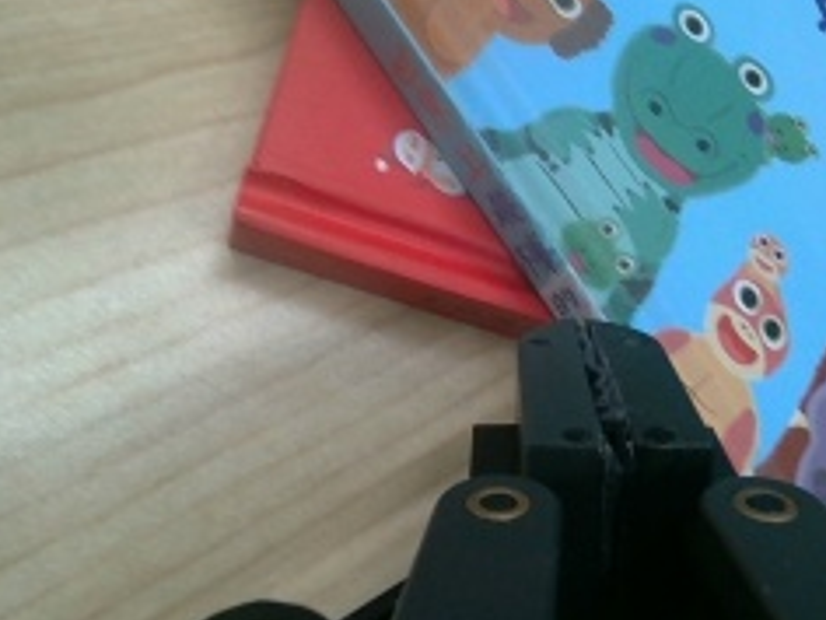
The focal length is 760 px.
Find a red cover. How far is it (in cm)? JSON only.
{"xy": [355, 208], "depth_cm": 10.9}
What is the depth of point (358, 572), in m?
0.107
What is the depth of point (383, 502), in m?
0.111
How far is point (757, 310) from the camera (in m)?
0.129
